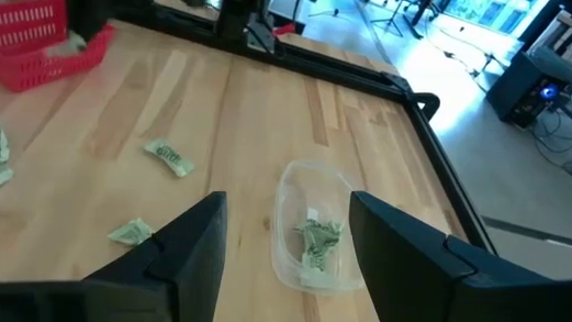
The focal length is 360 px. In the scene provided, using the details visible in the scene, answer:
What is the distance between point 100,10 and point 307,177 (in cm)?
29.2

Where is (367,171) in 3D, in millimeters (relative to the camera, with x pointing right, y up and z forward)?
(114, -15, 518)

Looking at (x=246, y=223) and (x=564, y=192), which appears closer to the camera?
(x=246, y=223)

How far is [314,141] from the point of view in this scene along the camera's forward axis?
0.528 m

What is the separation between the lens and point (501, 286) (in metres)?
0.054

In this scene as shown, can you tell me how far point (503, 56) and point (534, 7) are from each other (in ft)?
2.009

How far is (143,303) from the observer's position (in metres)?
0.047

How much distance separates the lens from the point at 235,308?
0.308 meters

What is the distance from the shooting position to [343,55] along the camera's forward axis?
786 mm

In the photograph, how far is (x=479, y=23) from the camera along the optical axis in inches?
174.04

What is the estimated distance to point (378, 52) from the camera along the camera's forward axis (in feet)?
11.354

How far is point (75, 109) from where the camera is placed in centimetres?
40.4

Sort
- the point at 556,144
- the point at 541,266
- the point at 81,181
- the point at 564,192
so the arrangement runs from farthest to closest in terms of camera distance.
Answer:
the point at 556,144, the point at 564,192, the point at 541,266, the point at 81,181

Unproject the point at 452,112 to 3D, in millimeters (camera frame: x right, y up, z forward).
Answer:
(1360, 397, 3008)

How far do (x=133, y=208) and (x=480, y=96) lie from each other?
378.2cm

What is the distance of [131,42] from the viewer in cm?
54.9

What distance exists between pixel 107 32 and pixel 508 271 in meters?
0.513

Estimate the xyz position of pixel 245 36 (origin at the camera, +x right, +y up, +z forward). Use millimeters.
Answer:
(-74, 224, 637)

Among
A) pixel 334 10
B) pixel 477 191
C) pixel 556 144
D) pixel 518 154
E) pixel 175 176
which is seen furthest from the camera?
pixel 334 10

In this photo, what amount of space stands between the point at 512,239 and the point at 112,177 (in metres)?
2.239

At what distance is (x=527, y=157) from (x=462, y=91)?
2.837 ft

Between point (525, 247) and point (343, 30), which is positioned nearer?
point (525, 247)

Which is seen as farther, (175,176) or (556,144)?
(556,144)
